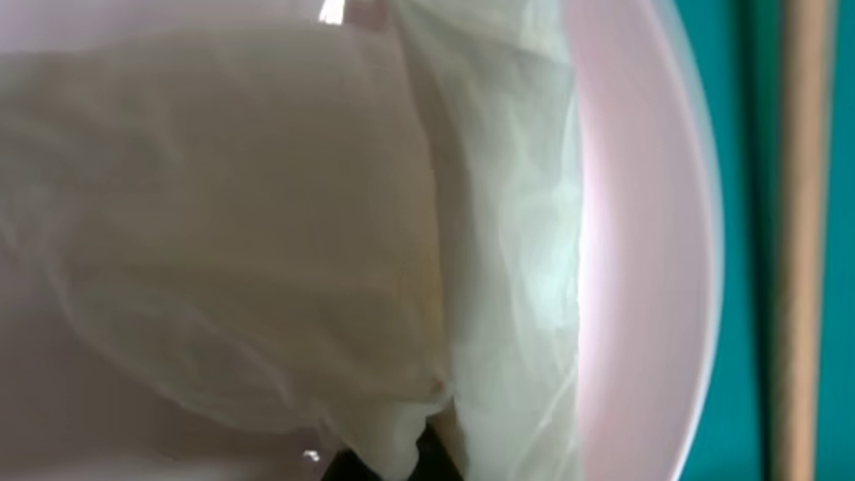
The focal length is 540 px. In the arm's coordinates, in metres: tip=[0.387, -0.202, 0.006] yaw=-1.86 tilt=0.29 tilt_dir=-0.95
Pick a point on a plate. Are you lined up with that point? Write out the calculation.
Plate: at (30, 456)
Where the gripper would land: (379, 416)
Gap right in the image ≈ -0.062 m
Gap up in the image ≈ -0.002 m
Image right, in the arm's axes = (cos(yaw), sin(yaw)) = (cos(-1.86), sin(-1.86)) = (-0.285, -0.958)
Image up, in the arm's axes = (-sin(yaw), cos(yaw)) = (0.958, -0.285)
Move = gap right × image right + gap up × image up = -0.062 × (-0.285, -0.958) + (-0.002) × (0.958, -0.285) = (0.016, 0.060) m
Goal = tip + move = (0.387, -0.202) + (0.016, 0.060) = (0.403, -0.142) m
Distance to move = √(0.016² + 0.060²) = 0.062 m
Lined up (within 0.02 m)? 0.062 ≥ 0.02, so no
